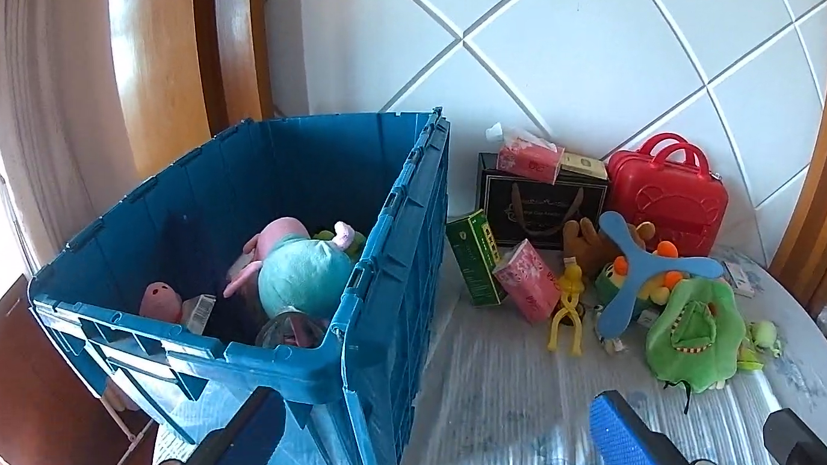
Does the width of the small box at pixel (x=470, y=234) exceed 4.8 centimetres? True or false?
True.

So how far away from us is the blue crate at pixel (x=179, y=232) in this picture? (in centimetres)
Depth: 45.8 centimetres.

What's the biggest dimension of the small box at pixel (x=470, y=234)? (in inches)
Roughly 6.3 inches.

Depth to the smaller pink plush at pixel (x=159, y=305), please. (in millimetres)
The smaller pink plush at pixel (x=159, y=305) sits about 345 millimetres away.

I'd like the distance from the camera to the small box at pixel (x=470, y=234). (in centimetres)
Around 59.9 centimetres.

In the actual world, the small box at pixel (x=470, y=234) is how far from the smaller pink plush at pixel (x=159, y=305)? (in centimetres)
46.8 centimetres or so.

